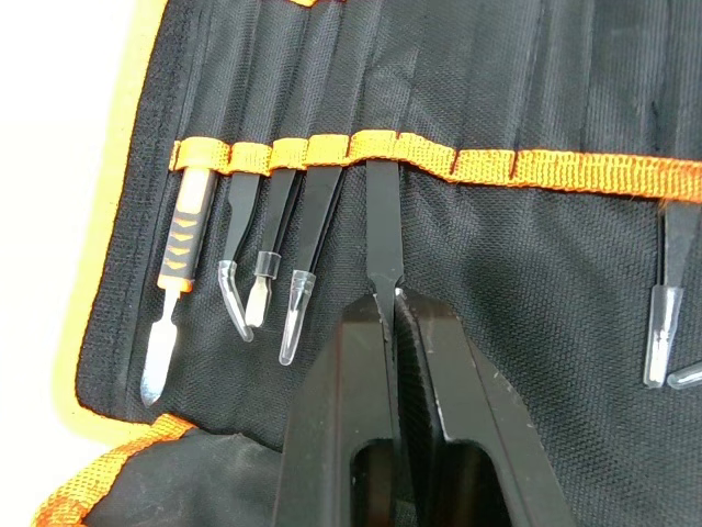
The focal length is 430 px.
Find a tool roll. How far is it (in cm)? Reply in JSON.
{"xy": [538, 123], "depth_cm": 11.3}
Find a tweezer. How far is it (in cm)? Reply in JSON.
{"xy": [678, 222], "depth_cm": 9.8}
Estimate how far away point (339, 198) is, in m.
0.125
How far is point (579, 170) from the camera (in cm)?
10.8
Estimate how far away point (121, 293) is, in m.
0.142
